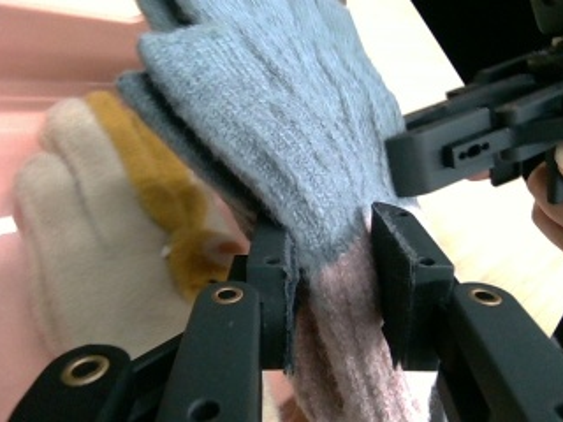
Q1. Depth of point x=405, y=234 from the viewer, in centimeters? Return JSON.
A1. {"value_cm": 8.4}

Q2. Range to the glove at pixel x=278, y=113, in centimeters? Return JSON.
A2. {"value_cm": 9.7}

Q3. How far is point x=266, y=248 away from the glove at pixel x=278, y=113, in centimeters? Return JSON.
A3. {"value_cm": 3.5}

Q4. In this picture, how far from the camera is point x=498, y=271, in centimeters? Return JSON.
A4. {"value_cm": 43.5}

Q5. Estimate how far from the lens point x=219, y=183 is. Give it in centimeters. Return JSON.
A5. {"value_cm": 9.7}

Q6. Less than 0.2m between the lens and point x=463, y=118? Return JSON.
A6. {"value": true}

